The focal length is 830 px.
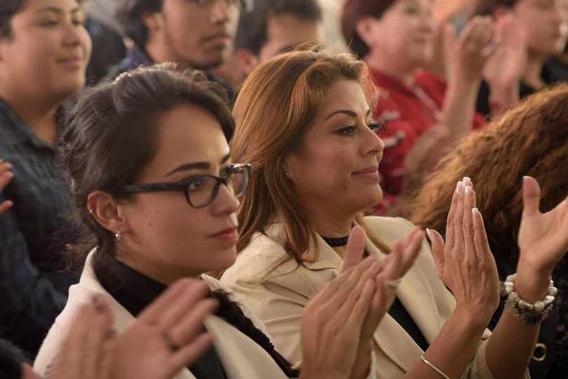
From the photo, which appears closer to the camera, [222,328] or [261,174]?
[222,328]

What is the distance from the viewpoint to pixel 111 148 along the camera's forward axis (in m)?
1.41

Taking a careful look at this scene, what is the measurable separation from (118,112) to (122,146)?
0.24ft

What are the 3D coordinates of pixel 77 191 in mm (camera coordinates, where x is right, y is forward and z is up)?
(-371, 1493, -4)

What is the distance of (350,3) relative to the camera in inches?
136

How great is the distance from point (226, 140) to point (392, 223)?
74 centimetres

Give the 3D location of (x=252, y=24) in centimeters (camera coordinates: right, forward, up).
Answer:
(-12, 324, 64)

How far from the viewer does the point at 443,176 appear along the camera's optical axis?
2.29 meters

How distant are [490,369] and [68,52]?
1487mm

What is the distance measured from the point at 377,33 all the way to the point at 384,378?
6.15 ft

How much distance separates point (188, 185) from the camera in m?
1.40

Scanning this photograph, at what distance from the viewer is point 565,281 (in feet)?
7.26

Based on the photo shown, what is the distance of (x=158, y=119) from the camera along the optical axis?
1432 millimetres

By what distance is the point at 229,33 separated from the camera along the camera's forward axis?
9.71 feet

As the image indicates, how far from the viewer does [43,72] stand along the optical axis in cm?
241

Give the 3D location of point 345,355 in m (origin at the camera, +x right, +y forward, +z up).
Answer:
(0.10, 1.32, -0.26)

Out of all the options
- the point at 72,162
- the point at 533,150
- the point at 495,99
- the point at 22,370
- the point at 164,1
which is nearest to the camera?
the point at 22,370

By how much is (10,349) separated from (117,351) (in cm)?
39

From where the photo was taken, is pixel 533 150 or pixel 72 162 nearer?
pixel 72 162

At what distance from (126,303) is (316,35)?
2022 mm

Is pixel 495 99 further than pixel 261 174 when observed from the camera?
Yes

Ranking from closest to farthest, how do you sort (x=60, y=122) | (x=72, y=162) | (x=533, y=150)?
(x=72, y=162) < (x=60, y=122) < (x=533, y=150)

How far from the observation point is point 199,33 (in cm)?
292
